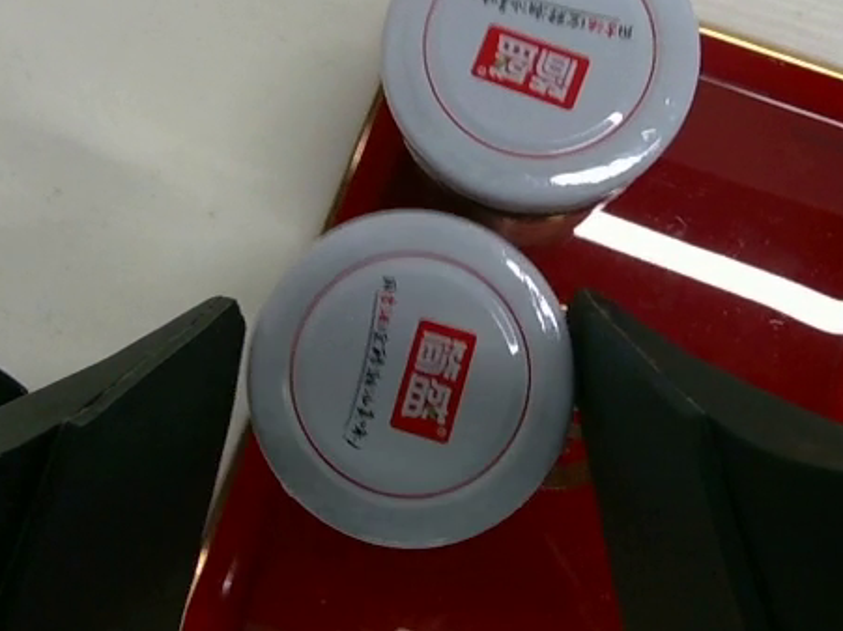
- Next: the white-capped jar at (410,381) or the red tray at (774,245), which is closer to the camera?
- the white-capped jar
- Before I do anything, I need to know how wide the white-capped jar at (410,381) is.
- about 6.0 cm
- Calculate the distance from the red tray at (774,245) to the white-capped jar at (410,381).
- about 14.6 cm
